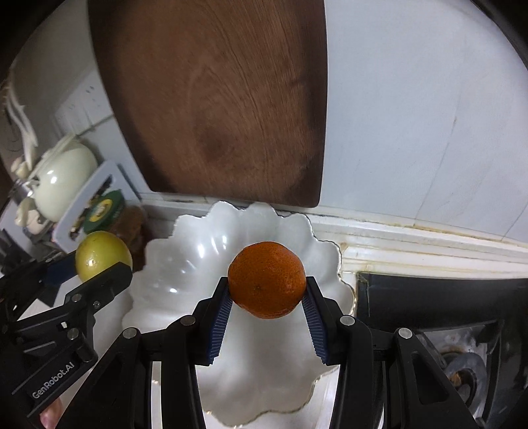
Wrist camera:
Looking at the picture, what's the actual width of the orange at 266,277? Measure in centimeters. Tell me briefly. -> The orange at 266,277 measures 4.2 centimeters across.
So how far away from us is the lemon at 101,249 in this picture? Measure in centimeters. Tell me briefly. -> Measured from the camera, the lemon at 101,249 is 10.1 centimeters away.
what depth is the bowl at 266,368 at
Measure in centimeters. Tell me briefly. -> Along the camera's viewing axis, the bowl at 266,368 is 19.8 centimeters out.
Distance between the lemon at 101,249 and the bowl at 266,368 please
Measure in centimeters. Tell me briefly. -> Between the lemon at 101,249 and the bowl at 266,368, the distance is 21.1 centimeters.
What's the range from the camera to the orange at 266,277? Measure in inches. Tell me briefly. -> The depth of the orange at 266,277 is 3.9 inches.
